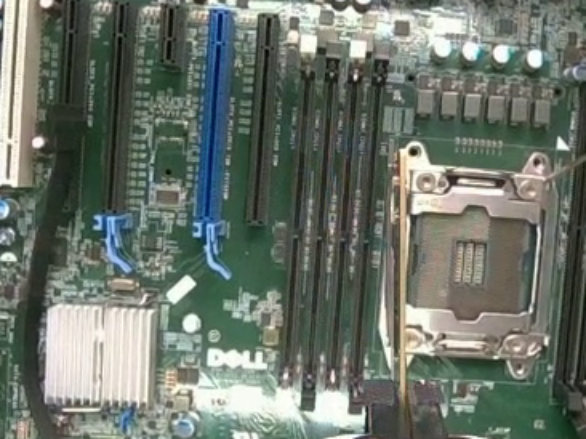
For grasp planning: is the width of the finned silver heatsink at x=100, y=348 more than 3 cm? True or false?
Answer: true
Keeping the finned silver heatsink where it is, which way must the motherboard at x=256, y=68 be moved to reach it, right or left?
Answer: left
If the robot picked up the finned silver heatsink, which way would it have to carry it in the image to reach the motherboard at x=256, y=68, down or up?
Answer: up
